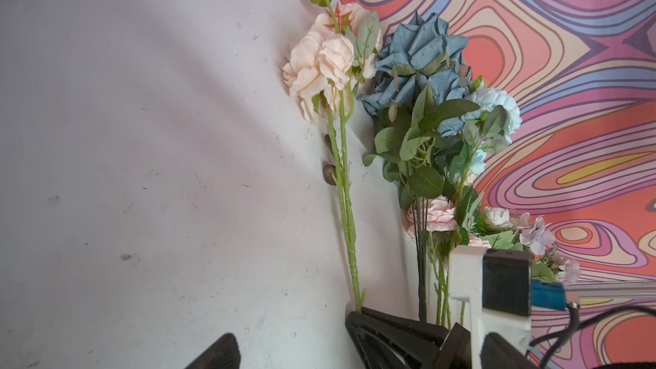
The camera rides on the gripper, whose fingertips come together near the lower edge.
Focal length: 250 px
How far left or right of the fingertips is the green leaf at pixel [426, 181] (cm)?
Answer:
7.8 centimeters to the right
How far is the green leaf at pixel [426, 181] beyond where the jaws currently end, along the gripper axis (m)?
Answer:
0.203 meters
